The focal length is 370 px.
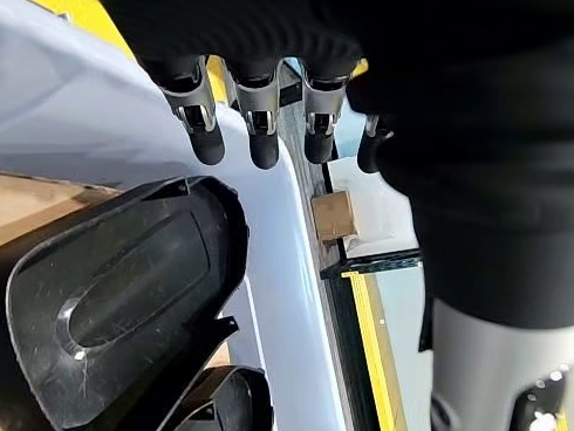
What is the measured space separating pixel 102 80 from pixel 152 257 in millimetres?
151

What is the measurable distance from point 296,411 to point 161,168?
1.076ft

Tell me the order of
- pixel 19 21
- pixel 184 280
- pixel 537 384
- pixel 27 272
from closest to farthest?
pixel 537 384 → pixel 19 21 → pixel 27 272 → pixel 184 280

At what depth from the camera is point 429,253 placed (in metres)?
0.07

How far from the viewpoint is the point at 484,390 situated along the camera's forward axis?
65mm

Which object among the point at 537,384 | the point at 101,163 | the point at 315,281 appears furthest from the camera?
the point at 315,281

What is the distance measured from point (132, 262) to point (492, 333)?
0.29 metres

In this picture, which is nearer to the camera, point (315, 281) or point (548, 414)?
point (548, 414)

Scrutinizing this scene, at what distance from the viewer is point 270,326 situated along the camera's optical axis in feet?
1.48

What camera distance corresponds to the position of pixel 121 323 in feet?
0.89

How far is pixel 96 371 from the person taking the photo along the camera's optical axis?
0.24m

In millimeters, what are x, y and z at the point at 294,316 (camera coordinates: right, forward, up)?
(9, 444, -126)

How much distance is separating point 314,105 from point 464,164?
11.3 cm

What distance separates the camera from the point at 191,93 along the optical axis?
0.447 feet

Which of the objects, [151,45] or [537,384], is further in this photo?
[151,45]

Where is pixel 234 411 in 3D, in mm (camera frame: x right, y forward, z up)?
(-56, 374, -211)

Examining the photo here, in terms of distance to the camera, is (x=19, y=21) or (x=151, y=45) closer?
(x=151, y=45)

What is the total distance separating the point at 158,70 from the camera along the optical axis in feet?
0.39

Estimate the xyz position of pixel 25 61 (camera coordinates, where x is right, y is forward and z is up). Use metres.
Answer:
(-0.129, 0.188, 0.075)

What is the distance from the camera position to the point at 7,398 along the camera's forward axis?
176 mm

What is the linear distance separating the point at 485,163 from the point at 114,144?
0.28 metres

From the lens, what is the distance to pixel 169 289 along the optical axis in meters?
0.33

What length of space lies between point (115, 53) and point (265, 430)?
37.8cm
